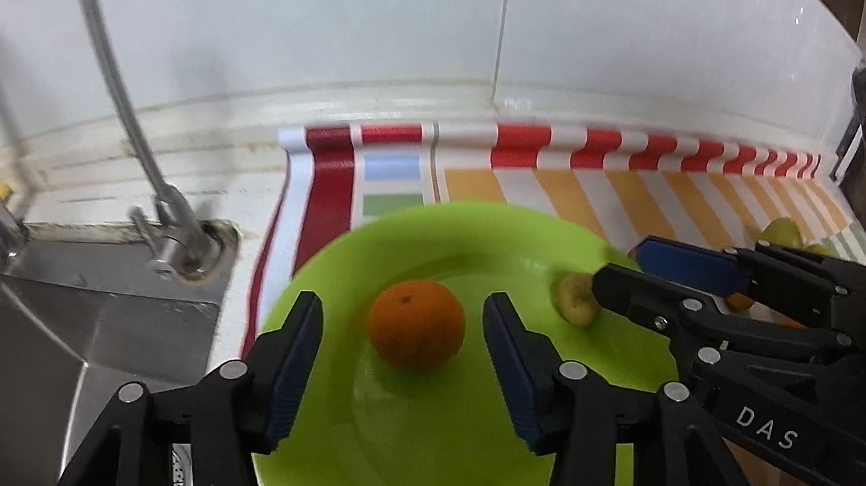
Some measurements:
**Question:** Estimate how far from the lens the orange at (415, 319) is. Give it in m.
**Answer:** ~0.137 metres

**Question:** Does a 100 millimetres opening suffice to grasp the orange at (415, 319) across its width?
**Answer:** Yes

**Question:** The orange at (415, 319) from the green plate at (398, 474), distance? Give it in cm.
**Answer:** ~6.9 centimetres

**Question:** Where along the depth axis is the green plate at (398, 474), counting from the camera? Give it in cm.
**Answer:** ~12.3 centimetres

